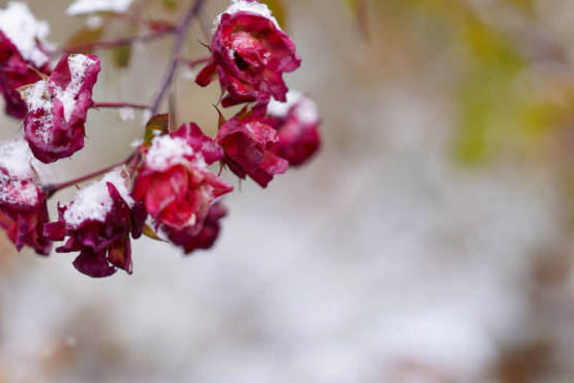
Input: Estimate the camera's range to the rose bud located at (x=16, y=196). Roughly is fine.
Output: 11 inches
